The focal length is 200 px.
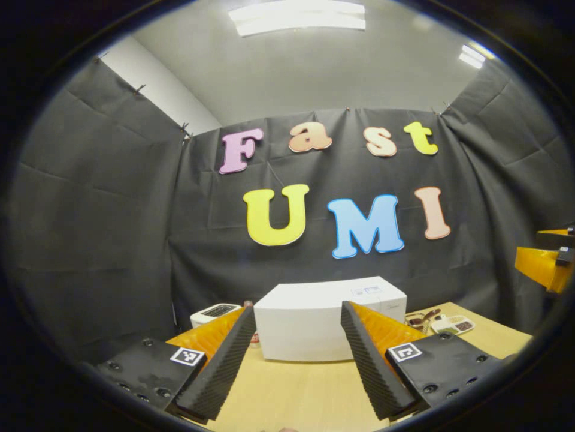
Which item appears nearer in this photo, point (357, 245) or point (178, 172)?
point (357, 245)

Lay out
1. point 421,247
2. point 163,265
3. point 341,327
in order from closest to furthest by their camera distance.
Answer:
point 341,327
point 421,247
point 163,265

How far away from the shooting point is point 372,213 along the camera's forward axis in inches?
34.76

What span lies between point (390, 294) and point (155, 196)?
4.101 feet

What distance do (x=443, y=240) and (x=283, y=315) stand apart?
90.1 cm

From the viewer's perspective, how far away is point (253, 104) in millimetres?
2303

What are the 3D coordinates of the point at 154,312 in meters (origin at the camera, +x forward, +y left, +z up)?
(0.725, 0.727, -0.582)

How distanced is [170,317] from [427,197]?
5.422 ft

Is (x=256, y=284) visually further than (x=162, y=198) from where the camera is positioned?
No

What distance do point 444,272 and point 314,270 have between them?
0.700 m

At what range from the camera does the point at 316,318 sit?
0.439m

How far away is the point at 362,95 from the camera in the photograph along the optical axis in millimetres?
1864

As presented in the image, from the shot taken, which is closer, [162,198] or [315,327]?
[315,327]

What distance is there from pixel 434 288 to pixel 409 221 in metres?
0.430

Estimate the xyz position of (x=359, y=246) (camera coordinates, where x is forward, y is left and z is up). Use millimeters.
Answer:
(851, -341, -165)

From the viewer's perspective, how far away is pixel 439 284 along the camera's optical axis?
684 millimetres

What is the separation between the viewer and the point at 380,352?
6.5cm

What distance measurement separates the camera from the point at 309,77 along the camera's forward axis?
1.761 m

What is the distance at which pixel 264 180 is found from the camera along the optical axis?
104.4cm

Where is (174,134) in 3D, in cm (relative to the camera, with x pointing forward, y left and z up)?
(112.3, 84.3, 69.1)

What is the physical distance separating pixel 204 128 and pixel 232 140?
1519 millimetres

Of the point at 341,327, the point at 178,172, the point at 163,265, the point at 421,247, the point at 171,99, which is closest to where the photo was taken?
the point at 341,327

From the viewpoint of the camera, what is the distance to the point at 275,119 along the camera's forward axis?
1200 mm
